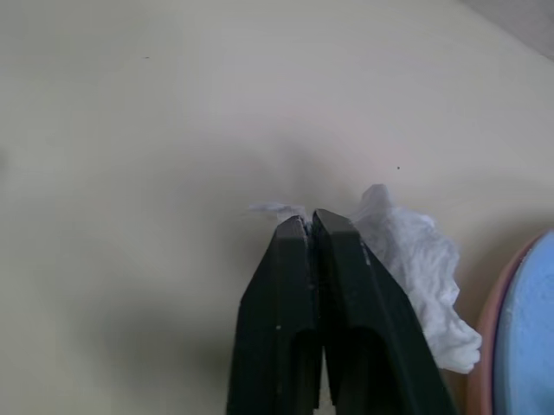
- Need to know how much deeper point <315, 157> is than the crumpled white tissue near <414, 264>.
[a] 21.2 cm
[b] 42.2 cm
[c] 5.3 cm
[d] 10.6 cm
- c
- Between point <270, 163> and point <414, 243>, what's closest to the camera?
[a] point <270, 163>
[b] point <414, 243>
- b
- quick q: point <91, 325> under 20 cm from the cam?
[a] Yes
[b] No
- a
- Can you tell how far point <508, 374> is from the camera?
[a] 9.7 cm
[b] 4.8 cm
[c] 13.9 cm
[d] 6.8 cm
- a
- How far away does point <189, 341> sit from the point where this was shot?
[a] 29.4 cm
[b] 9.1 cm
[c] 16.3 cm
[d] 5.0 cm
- b
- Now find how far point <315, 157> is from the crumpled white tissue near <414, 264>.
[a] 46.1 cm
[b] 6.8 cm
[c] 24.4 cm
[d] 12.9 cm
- b
